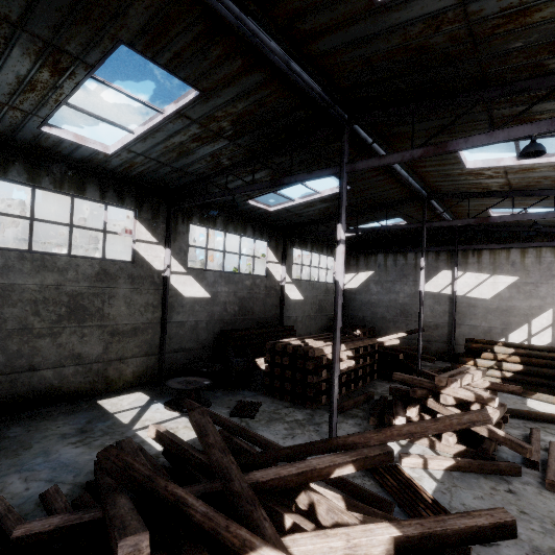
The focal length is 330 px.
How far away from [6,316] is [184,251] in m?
6.63

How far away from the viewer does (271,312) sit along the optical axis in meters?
19.4

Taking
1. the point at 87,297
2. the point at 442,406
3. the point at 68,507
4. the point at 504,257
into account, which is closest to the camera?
the point at 68,507

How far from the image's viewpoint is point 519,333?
1926 centimetres

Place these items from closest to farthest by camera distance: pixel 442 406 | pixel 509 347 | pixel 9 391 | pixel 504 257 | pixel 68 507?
pixel 68 507, pixel 442 406, pixel 9 391, pixel 509 347, pixel 504 257

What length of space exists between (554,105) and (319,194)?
28.6 feet

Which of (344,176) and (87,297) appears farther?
(87,297)

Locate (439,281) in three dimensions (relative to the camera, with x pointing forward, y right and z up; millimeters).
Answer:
(22023, 10654, -268)

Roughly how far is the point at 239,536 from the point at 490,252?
22101mm

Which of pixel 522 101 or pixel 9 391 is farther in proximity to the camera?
pixel 9 391

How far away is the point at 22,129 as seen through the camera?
29.8 feet

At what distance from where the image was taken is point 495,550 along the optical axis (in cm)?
525

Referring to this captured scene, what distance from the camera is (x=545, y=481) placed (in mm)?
7421

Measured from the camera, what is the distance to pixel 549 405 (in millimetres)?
13184

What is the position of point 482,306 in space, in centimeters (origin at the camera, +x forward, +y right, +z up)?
(2045, 1251, -178)

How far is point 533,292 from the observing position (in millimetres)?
18993

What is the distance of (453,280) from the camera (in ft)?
70.6

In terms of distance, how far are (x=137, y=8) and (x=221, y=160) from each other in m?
5.60

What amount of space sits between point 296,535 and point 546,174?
13.2 meters

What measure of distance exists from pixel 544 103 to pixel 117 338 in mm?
14017

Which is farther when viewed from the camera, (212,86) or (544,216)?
(544,216)

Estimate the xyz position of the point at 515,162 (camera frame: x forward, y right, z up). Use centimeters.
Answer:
(1072, 753, 362)

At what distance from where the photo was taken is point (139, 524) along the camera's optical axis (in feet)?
8.86
